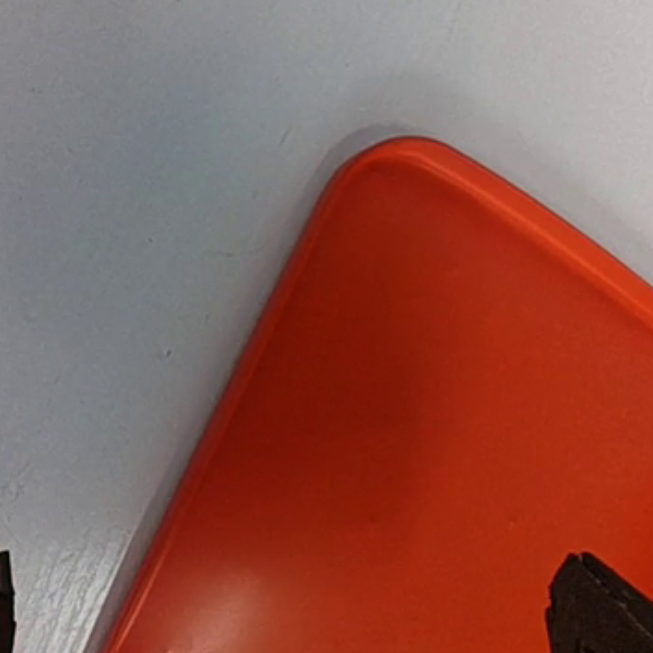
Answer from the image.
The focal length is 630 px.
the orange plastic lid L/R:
right
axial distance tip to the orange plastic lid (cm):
6.6
